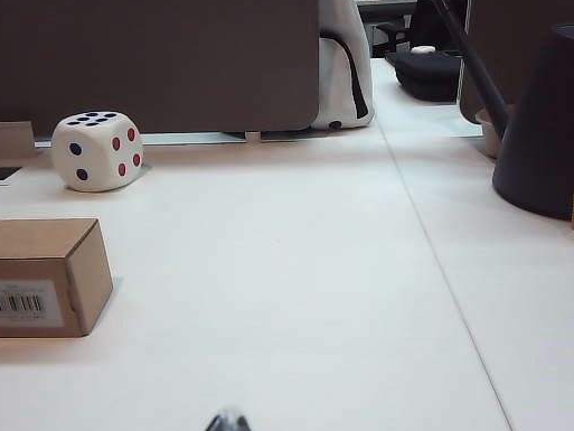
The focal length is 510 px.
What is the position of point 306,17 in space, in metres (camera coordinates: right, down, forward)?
(0.025, -0.260, 0.673)

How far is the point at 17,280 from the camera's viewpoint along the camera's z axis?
0.353 metres

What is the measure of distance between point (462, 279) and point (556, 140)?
186 millimetres

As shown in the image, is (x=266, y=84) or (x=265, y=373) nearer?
(x=265, y=373)

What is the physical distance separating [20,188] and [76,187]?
8.2 cm

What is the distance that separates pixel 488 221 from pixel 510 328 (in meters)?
0.172

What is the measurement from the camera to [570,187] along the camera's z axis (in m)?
0.497

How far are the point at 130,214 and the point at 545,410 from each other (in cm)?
42.9

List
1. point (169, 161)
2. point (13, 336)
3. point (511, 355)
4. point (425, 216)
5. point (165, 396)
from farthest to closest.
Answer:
point (169, 161), point (425, 216), point (13, 336), point (511, 355), point (165, 396)

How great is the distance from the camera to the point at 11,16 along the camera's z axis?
691 mm

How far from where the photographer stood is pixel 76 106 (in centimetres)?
74.6

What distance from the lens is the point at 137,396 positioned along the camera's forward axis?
317mm

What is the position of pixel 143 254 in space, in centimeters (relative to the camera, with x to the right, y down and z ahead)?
(-13.5, 3.7, 47.7)

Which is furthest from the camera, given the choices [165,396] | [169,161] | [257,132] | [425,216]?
[257,132]

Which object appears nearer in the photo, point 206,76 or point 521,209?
point 521,209

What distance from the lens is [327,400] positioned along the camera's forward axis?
309 millimetres

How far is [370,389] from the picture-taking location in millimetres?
316

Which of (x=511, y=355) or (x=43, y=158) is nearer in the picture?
(x=511, y=355)

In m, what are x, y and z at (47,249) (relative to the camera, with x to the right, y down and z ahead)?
(-0.168, 0.024, 0.355)

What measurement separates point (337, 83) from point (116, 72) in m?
0.320

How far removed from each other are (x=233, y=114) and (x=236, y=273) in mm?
359

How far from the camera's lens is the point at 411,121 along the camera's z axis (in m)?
0.835

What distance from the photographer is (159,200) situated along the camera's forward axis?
23.08 inches
